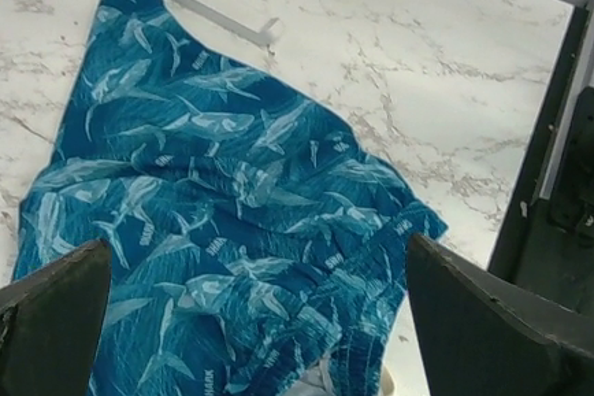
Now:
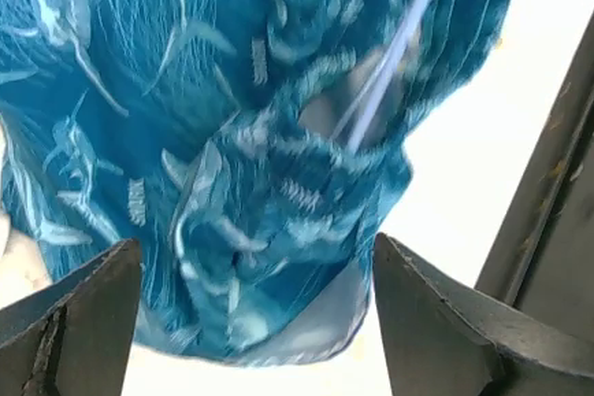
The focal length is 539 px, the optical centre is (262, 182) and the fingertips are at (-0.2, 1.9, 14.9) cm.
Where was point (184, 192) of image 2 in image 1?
out of view
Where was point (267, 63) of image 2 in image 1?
[214, 388]
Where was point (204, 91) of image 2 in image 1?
out of view
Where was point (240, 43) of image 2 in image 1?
[197, 370]
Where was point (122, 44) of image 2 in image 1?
[116, 366]
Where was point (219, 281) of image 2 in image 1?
out of view
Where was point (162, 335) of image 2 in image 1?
out of view
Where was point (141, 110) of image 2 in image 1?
out of view
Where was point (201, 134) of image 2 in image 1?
out of view
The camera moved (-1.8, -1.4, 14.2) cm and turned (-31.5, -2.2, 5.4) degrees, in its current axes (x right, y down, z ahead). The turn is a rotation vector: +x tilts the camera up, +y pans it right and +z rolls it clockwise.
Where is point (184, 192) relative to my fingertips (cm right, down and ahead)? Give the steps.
In image 1: out of view, so can't triangulate
Depth ≈ 28.2 cm
Right of the camera = (x - centre x) · depth / focal length = (184 - 262) · 28.2 / 539 = -4.1 cm
Down from the camera = (y - centre y) · depth / focal length = (192 - 182) · 28.2 / 539 = 0.5 cm
Offset = (right, down, depth) - fingertips = (-4.1, 0.5, 28.2) - (-0.2, 1.9, 14.9) = (-3.9, -1.4, 13.3) cm
Is that point where the fingertips would close? no
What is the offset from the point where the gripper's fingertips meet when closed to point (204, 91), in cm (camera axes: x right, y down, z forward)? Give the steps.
In image 1: out of view, so can't triangulate
Depth ≈ 30.1 cm
Right of the camera = (x - centre x) · depth / focal length = (204 - 262) · 30.1 / 539 = -3.2 cm
Down from the camera = (y - centre y) · depth / focal length = (91 - 182) · 30.1 / 539 = -5.1 cm
Offset = (right, down, depth) - fingertips = (-3.2, -5.1, 30.1) - (-0.2, 1.9, 14.9) = (-3.0, -7.0, 15.2) cm
Is that point where the fingertips would close? no
